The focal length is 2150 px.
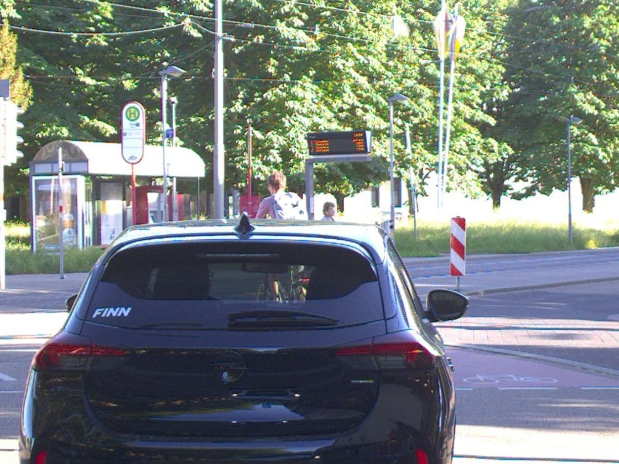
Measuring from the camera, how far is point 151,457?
7.87m

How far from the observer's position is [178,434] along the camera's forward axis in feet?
25.9

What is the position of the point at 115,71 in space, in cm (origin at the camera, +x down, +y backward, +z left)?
(-589, -7994, 718)

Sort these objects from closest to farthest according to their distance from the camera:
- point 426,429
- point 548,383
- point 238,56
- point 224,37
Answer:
point 426,429 → point 548,383 → point 238,56 → point 224,37

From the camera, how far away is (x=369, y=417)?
787cm

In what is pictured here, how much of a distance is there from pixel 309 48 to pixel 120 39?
10.3 metres

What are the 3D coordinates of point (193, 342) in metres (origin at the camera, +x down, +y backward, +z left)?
(0.40, -7.87, 0.42)

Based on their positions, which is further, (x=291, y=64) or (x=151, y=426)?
(x=291, y=64)

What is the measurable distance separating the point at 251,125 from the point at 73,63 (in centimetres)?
586

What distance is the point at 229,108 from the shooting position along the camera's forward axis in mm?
67569

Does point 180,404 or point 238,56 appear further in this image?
point 238,56

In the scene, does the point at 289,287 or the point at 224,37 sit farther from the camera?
the point at 224,37

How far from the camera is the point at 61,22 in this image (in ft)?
222

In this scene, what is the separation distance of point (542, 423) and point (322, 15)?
170 feet

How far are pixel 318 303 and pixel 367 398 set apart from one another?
1.59 feet

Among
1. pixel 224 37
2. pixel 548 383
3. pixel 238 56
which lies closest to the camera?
pixel 548 383

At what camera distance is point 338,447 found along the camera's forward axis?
7.80 metres

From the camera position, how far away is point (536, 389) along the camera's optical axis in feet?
58.0

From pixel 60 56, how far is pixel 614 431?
178ft

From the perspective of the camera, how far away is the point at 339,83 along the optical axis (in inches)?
2947

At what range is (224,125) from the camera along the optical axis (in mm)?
68239

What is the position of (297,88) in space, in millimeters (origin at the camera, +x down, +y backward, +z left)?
(-4476, -67906, 382)

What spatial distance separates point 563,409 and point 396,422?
8310 millimetres
